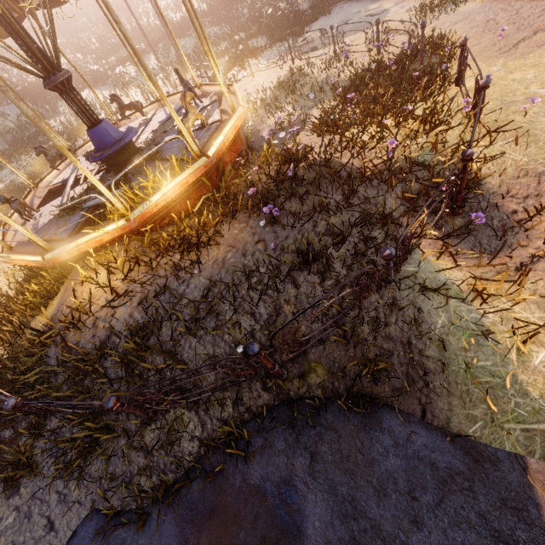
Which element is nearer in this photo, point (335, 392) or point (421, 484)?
point (421, 484)

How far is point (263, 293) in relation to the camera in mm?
4332

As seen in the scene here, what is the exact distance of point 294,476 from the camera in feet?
11.4

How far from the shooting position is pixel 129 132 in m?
7.52

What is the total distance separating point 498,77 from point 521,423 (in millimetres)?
7046

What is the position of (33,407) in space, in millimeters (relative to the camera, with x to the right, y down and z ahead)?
(-3664, 2070, 4180)

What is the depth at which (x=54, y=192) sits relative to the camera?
30.5 ft

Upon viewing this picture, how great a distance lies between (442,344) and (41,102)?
1164 inches

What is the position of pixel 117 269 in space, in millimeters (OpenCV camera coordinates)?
(-3032, -58, 5316)

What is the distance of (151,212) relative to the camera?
17.8 ft

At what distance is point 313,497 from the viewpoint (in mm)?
3295

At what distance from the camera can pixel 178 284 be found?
5.04m

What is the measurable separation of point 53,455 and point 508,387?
6.42m

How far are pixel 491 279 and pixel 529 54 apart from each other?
633 centimetres

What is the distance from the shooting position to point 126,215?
530cm

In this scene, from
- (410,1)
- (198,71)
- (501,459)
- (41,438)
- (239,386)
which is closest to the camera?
(501,459)

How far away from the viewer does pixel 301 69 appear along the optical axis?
10641 mm

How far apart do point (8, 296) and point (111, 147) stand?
15.9 feet

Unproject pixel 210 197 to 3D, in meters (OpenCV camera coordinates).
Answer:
(-1.50, -1.82, 6.64)

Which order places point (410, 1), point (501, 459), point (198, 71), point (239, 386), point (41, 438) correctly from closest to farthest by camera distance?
1. point (501, 459)
2. point (239, 386)
3. point (41, 438)
4. point (410, 1)
5. point (198, 71)

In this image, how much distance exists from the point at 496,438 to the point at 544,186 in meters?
3.99

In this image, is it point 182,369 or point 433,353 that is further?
point 182,369

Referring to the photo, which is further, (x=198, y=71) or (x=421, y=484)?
(x=198, y=71)
